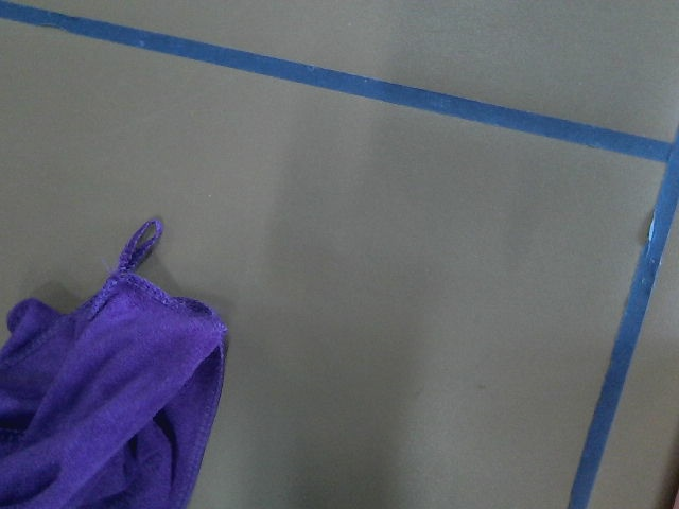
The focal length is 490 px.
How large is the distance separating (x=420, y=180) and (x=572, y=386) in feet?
0.43

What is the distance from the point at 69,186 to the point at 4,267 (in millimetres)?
65

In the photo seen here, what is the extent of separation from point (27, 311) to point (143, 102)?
0.433 ft

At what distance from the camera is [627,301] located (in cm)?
24.9

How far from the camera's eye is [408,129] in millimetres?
259

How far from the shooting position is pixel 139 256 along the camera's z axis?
27.7cm

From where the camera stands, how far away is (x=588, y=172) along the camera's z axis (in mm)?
249

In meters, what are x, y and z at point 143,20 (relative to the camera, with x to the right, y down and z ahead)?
(-0.110, -0.130, 0.274)

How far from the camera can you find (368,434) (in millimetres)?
268

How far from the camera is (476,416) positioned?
260 millimetres

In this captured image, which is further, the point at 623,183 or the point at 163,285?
the point at 163,285

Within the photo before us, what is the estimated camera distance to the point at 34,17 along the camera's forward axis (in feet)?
0.93

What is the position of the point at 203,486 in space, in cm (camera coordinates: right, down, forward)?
(-7.9, 13.4, 28.2)

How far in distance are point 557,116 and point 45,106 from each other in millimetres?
284

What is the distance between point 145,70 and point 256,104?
0.07m

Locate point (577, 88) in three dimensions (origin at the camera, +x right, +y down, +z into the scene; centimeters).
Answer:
(12.0, -8.3, 24.8)

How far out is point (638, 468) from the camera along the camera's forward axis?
0.824 ft

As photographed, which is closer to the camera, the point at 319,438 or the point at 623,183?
the point at 623,183

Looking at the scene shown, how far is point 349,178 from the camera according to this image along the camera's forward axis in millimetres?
264

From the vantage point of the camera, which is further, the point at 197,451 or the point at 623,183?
the point at 197,451

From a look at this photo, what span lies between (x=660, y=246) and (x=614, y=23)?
114mm
